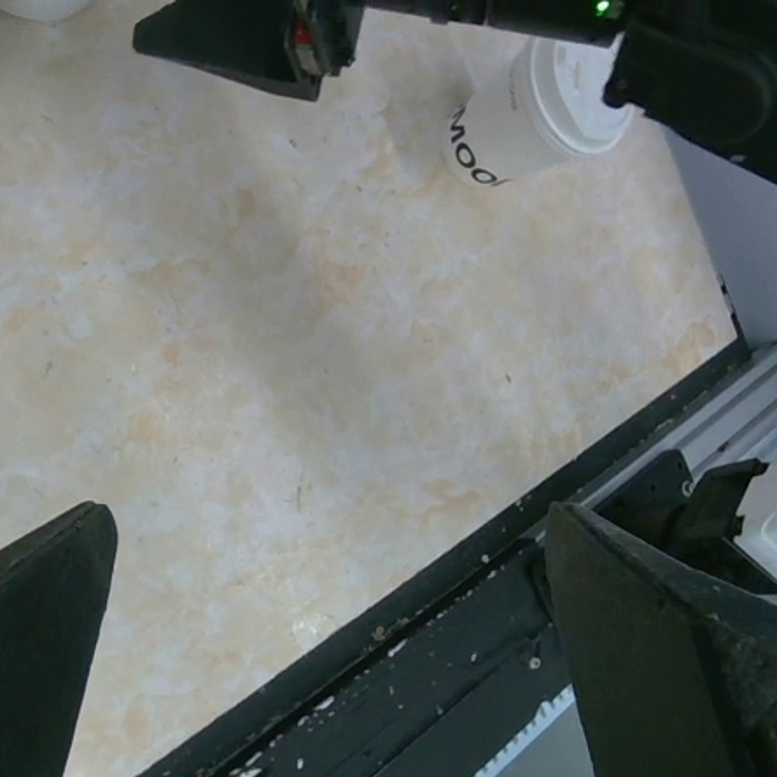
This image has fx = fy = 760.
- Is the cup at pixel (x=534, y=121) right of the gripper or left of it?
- right
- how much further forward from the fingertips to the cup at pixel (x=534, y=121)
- approx. 14.5 inches
